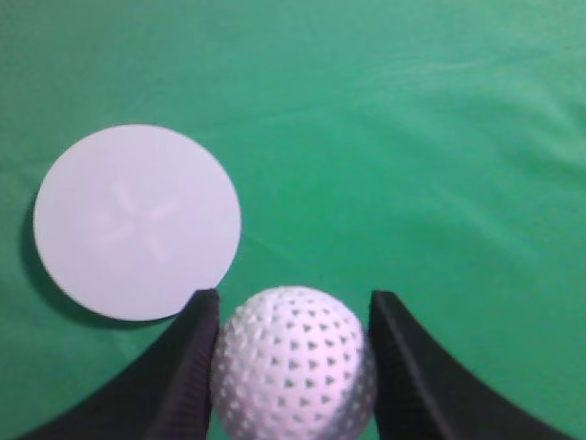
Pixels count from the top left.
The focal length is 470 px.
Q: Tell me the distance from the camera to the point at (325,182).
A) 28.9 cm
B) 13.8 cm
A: A)
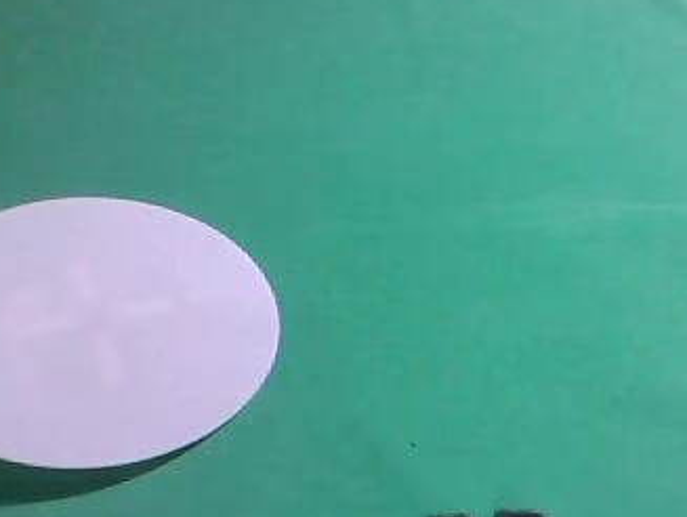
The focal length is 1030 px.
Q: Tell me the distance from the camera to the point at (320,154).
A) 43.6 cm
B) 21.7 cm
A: A)
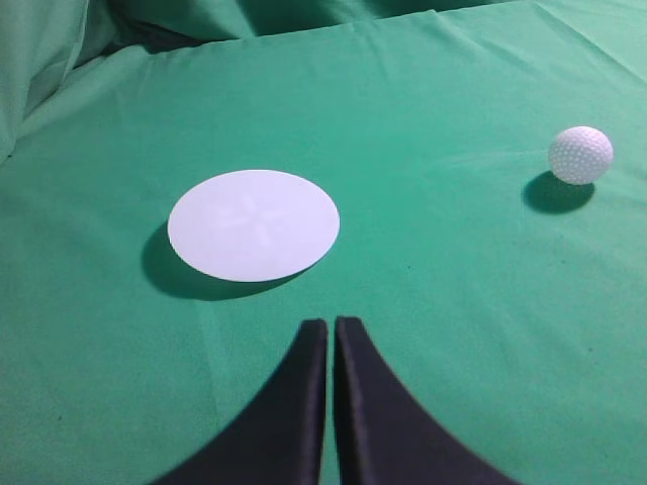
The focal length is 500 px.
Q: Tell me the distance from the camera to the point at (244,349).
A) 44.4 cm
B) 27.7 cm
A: B)
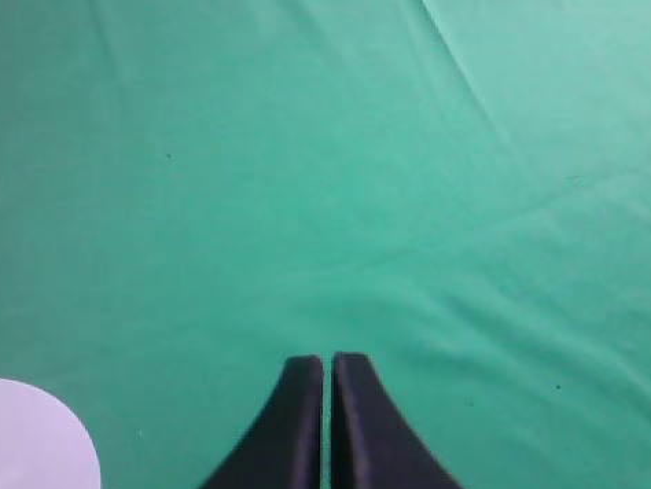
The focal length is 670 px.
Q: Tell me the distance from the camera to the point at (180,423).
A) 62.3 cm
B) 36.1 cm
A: B)
